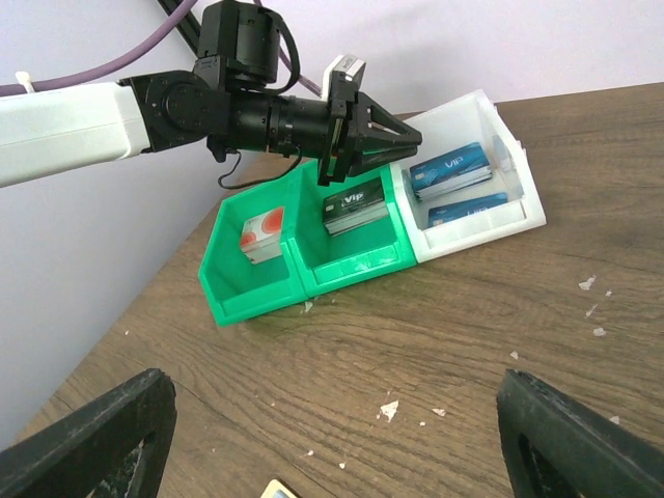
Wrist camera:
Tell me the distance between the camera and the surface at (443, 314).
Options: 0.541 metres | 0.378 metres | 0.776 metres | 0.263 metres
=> 0.378 metres
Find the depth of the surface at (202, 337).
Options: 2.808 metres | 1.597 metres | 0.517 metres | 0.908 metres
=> 0.517 metres
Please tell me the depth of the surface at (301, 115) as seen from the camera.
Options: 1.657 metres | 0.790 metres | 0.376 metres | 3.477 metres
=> 0.376 metres
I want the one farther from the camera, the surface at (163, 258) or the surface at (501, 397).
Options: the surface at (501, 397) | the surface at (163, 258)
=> the surface at (163, 258)
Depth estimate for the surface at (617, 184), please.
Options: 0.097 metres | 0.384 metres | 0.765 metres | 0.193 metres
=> 0.384 metres
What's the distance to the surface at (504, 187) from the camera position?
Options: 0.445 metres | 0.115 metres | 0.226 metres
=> 0.445 metres
